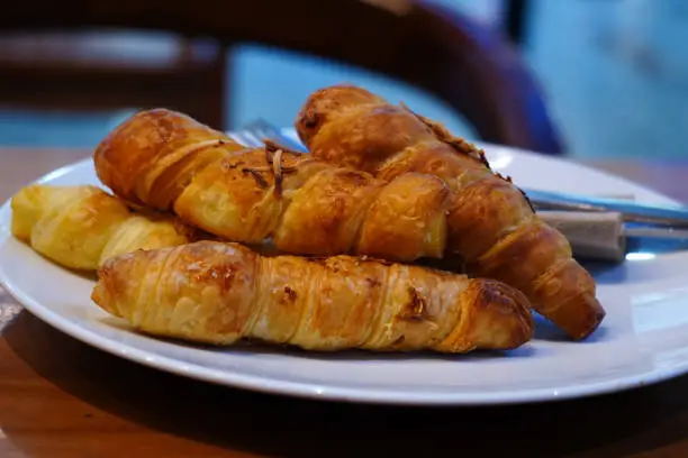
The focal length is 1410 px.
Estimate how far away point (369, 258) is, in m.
0.453
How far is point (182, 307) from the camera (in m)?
0.430
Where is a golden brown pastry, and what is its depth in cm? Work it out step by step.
Location: (308, 302)
Opposite edges: (96, 285), (531, 319)
Apparent size = √((531 - 96)² + (319 - 285)²) = 436 px
True size ≈ 13.5 cm
Depth = focal length · true size / apparent size = 1410 · 13.5 / 436 = 43.7 cm
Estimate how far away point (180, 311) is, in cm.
43.0
